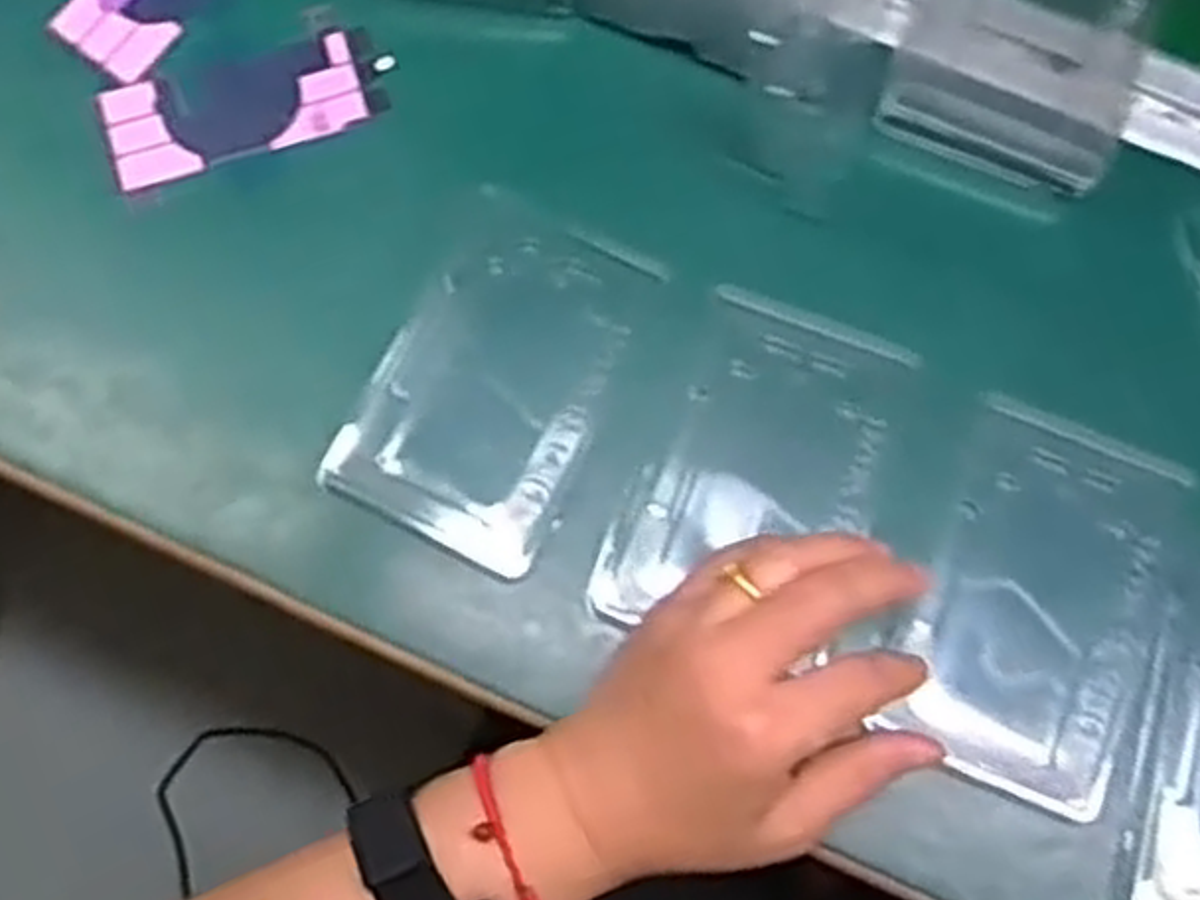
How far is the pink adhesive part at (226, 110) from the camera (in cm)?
55.9
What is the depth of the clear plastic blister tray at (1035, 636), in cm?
50.2
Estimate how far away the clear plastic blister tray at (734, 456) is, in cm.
50.9
